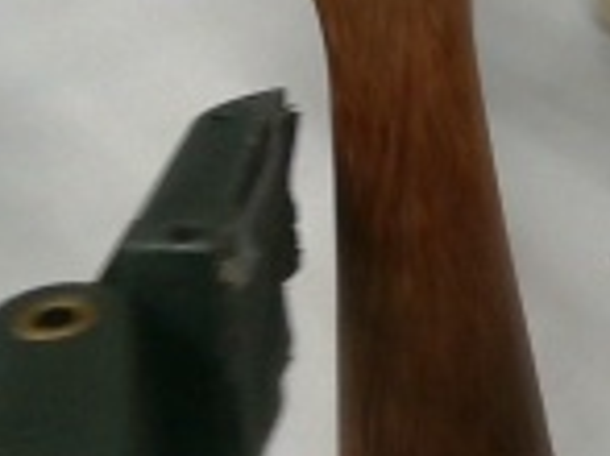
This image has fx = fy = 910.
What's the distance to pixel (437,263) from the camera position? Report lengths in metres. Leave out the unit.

0.093

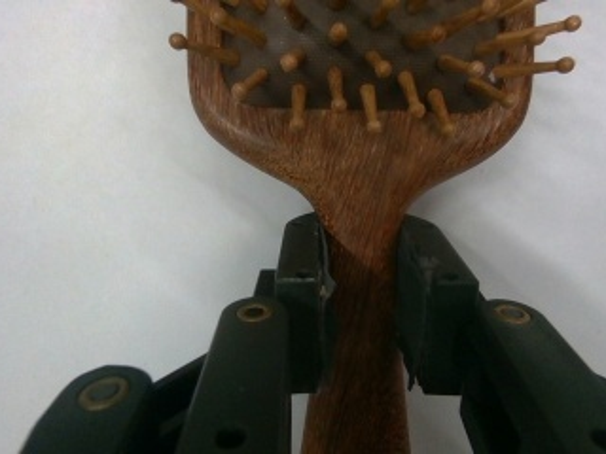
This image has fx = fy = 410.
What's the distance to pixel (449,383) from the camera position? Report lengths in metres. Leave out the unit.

0.072

